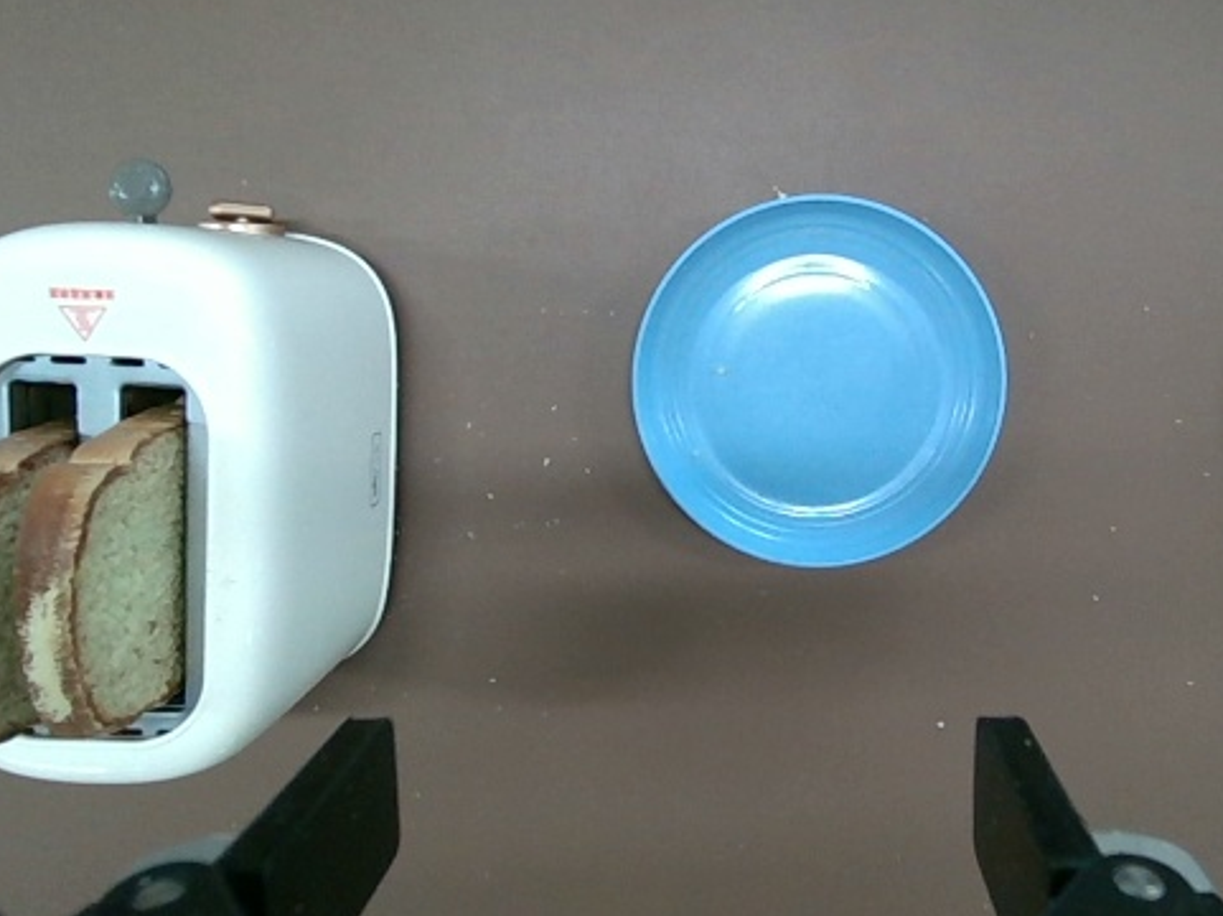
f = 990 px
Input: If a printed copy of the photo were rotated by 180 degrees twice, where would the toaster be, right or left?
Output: left
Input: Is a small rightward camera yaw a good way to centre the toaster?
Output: no
